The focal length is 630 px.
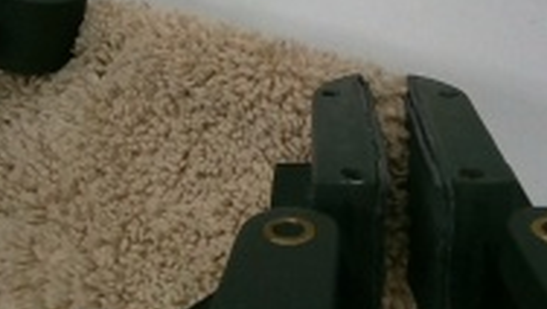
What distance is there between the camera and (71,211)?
137mm

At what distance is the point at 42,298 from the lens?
0.129m

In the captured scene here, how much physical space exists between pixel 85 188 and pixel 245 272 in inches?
3.25

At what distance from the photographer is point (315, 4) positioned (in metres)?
0.172

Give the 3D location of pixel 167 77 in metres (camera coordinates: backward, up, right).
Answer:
(-0.142, 0.017, -0.023)

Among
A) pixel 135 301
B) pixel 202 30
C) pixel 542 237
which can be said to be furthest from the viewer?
pixel 202 30

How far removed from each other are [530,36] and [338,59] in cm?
5.5

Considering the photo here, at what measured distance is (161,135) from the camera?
0.137 metres

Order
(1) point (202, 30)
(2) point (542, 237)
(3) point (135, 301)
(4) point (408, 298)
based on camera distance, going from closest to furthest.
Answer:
(2) point (542, 237), (4) point (408, 298), (3) point (135, 301), (1) point (202, 30)

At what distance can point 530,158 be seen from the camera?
134mm

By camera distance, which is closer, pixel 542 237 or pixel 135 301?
pixel 542 237

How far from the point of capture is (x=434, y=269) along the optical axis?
0.258 ft

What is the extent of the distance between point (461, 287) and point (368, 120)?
0.088 feet

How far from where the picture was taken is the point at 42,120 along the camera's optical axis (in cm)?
15.1

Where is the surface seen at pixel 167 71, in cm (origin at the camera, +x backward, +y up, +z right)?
(-14.3, 1.9, -2.3)

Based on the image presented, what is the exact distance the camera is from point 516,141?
0.449 feet

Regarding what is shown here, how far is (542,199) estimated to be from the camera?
13.0 centimetres

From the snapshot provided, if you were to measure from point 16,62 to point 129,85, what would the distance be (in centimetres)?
2.6

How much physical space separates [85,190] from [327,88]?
0.200ft

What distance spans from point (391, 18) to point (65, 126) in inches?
3.31

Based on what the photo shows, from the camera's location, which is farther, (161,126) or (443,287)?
(161,126)

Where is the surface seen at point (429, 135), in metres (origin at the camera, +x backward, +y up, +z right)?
(-0.087, 0.003, 0.022)
